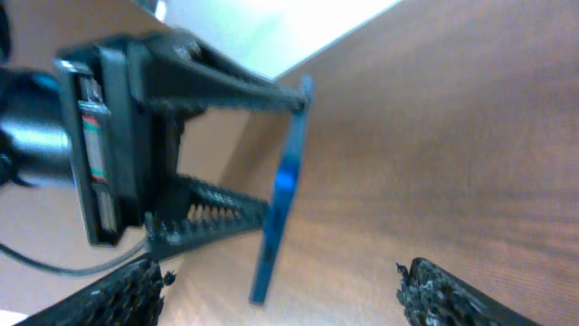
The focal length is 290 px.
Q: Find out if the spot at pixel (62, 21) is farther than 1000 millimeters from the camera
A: No.
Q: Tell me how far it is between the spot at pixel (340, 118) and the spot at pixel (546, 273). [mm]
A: Approx. 348 millimeters.
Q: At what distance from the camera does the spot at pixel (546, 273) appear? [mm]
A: Approx. 194 millimeters.
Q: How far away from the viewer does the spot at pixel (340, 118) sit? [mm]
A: Approx. 498 millimeters.
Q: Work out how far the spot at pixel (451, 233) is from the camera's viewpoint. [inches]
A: Approx. 10.1 inches.
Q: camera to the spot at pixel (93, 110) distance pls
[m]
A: Approx. 0.112 meters.
